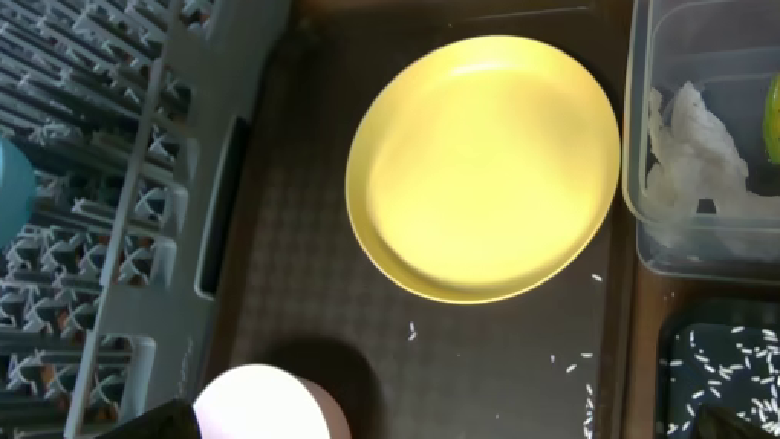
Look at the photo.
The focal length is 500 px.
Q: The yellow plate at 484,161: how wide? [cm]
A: 18.8cm
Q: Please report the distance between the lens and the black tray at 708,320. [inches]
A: 10.9in
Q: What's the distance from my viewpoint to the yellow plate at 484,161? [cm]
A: 34.2cm
